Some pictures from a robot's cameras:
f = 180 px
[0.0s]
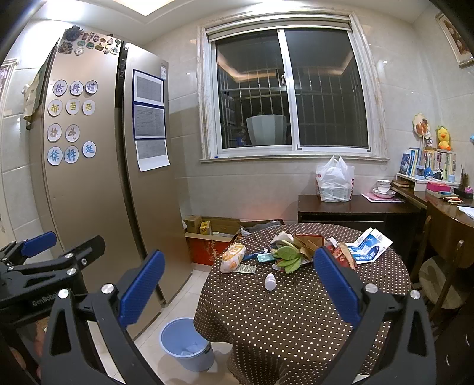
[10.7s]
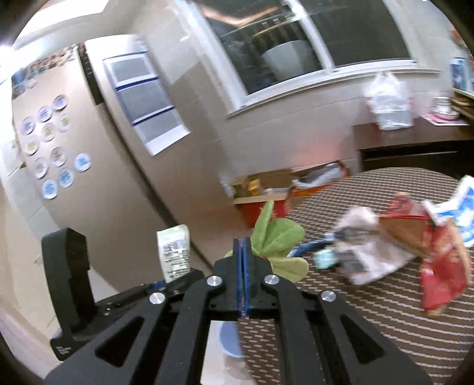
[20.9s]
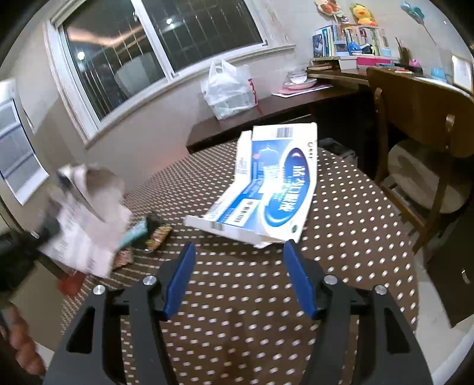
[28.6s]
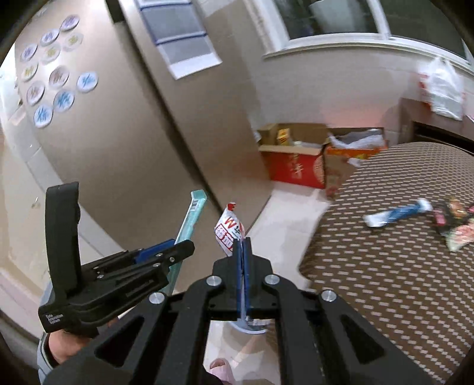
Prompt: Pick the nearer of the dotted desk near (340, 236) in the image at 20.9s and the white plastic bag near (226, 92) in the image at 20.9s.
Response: The dotted desk

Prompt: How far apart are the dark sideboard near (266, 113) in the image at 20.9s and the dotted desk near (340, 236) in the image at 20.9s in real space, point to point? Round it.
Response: 69 cm

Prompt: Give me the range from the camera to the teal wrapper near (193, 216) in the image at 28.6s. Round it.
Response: 21 cm

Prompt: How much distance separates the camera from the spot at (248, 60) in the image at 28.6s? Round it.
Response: 102 cm

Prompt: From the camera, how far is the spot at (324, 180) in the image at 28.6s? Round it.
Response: 113 cm

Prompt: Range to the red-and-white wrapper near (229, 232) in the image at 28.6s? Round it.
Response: 13 cm

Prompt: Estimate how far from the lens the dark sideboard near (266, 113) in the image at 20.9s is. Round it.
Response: 71 cm

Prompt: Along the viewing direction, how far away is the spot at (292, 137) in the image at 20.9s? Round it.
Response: 22 cm

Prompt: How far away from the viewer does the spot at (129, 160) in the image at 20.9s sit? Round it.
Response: 112 cm

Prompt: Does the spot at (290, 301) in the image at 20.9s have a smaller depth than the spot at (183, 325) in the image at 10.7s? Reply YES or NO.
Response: NO

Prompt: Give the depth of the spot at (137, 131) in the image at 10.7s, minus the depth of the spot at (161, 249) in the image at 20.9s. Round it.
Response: 51 cm

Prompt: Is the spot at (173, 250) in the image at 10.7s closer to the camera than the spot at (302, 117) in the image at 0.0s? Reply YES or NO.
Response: YES

